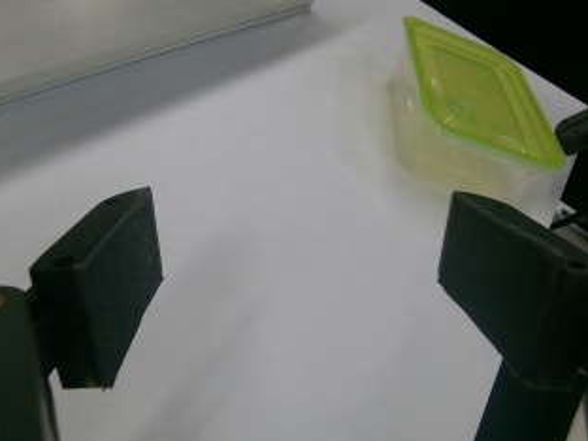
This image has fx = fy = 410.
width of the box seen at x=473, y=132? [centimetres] Approximately 15.2 centimetres.
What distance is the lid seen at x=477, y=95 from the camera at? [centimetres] Approximately 30.9 centimetres.
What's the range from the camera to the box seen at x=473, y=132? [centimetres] Approximately 26.3 centimetres.
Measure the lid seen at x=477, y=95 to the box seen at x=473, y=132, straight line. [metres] Approximately 0.066 metres.
